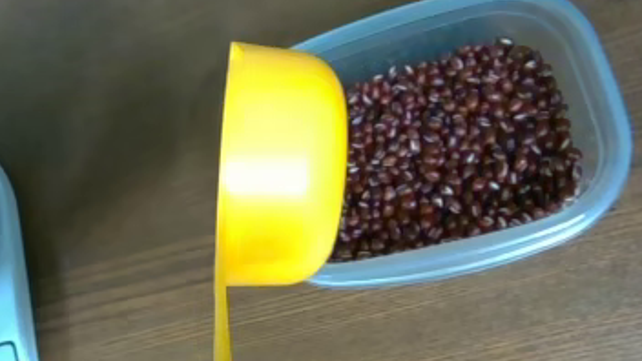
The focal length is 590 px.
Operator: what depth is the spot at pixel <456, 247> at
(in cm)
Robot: 25.1 cm
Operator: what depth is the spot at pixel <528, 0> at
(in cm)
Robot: 27.2 cm
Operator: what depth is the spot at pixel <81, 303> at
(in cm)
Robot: 35.7 cm
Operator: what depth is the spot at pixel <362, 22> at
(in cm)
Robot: 28.5 cm
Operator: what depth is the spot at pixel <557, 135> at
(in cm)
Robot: 28.5 cm
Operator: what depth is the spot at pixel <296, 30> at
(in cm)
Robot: 37.7 cm
